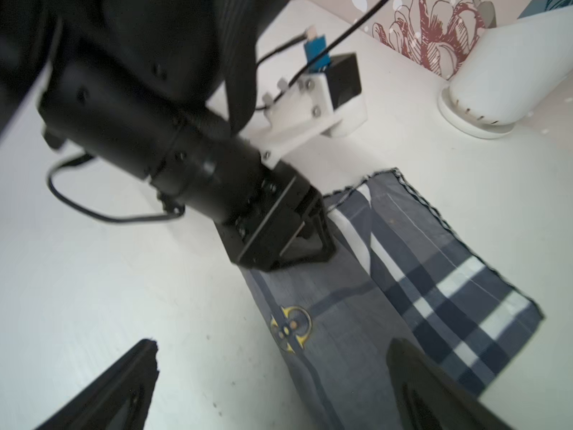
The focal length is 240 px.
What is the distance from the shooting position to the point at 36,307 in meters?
0.178

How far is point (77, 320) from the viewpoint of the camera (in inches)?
7.09

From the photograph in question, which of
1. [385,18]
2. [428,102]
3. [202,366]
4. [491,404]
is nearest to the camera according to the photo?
[202,366]

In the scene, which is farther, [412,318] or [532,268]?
[532,268]

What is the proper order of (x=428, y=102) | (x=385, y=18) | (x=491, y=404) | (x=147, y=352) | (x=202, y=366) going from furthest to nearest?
(x=385, y=18) → (x=428, y=102) → (x=491, y=404) → (x=202, y=366) → (x=147, y=352)

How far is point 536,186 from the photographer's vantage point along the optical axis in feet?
1.228

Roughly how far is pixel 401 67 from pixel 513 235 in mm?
347

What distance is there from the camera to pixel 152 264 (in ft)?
0.696

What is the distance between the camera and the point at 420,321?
0.235 m

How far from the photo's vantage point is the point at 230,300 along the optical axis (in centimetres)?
21.0

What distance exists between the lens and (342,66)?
169 mm

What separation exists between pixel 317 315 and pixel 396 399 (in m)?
0.117

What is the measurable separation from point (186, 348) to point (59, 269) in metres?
0.131

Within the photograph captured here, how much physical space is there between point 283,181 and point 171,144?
68 mm

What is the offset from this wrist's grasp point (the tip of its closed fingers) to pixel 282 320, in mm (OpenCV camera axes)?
(3, 31, 107)

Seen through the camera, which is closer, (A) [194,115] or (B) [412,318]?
(A) [194,115]

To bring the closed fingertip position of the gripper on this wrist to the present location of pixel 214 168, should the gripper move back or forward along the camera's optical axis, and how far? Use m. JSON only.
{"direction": "forward", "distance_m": 0.042}

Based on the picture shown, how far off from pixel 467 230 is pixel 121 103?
361 mm

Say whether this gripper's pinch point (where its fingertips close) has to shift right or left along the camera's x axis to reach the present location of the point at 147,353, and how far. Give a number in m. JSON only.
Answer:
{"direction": "left", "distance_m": 0.045}

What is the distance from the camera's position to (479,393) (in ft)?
0.708

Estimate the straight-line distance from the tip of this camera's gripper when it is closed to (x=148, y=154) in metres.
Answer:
0.108

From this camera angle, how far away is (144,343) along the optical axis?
0.281ft

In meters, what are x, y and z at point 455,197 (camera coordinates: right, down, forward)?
(0.218, -0.021, 0.332)

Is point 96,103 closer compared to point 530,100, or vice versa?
point 96,103

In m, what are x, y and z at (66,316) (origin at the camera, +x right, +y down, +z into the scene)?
(-0.177, 0.076, 0.180)

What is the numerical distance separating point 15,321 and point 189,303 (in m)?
0.132

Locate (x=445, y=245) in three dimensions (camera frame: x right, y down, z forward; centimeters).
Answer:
(17.7, 3.2, 28.6)
